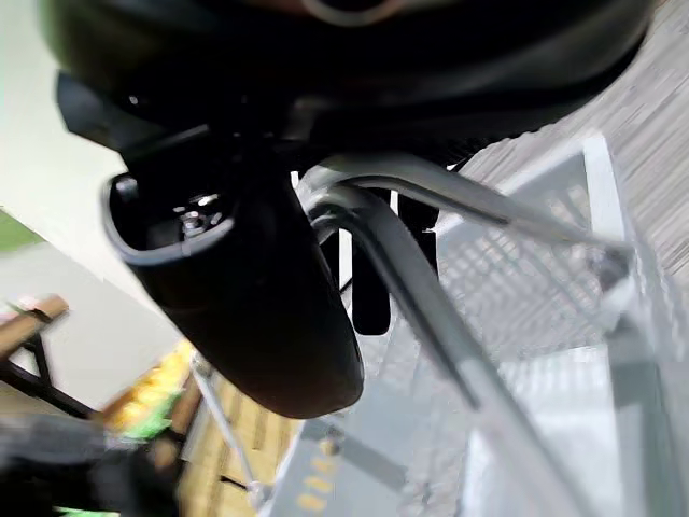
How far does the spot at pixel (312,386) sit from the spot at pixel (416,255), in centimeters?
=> roughly 4 cm
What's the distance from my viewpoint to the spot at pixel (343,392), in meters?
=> Approximately 0.09 m.
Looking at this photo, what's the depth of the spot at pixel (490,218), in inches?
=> 5 in from the camera.
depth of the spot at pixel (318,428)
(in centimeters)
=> About 35 cm.
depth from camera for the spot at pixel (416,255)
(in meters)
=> Roughly 0.09 m.
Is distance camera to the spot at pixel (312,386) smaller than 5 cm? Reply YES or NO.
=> NO
